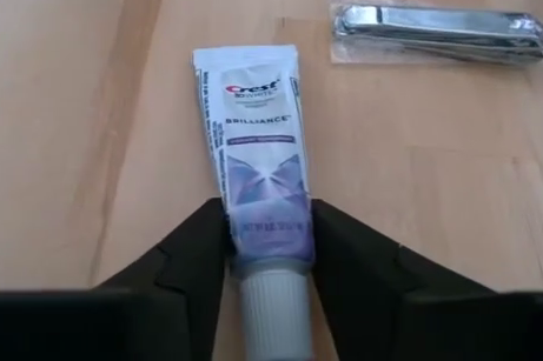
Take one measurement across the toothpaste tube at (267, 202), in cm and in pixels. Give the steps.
Actual size ≈ 2.2 cm
Edges: (225, 207), (309, 199)
Size in pixels = √((309 - 225)² + (207 - 199)²) = 84 px
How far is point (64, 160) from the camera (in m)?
0.120
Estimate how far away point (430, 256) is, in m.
0.116
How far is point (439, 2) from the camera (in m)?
0.168
